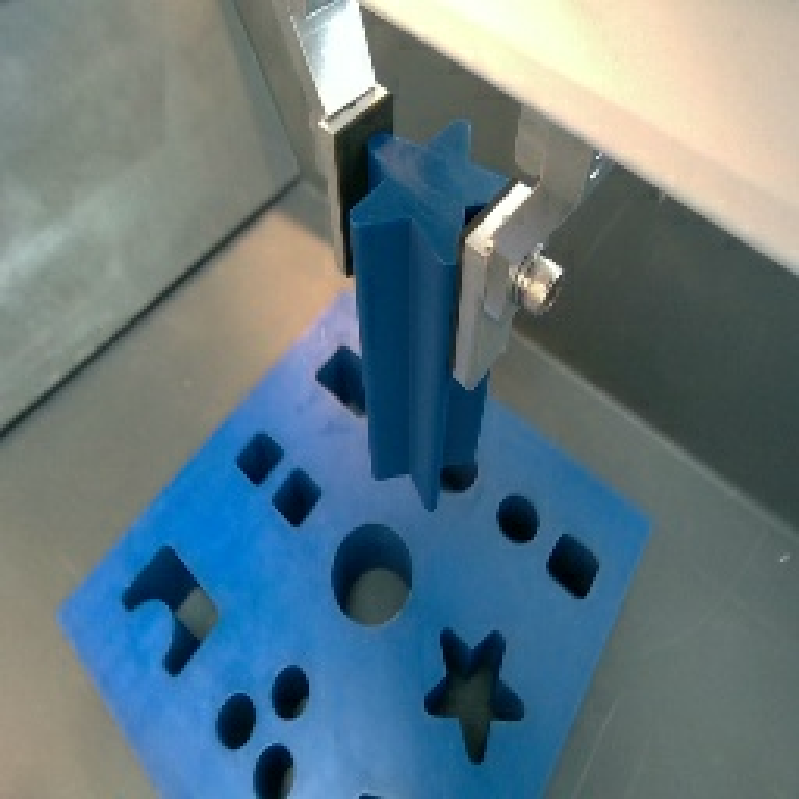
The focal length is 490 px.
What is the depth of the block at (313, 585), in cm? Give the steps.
Real size ≈ 22.8 cm
Edges: (176, 481), (550, 767)
Size in the image = √((550 − 176)² + (767 − 481)²) = 471 px
Depth = focal length × real size / size in the image = 490 × 22.8 / 471 = 23.7 cm
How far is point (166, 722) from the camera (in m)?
0.229
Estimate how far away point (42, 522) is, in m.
0.338
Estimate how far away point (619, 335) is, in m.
0.335
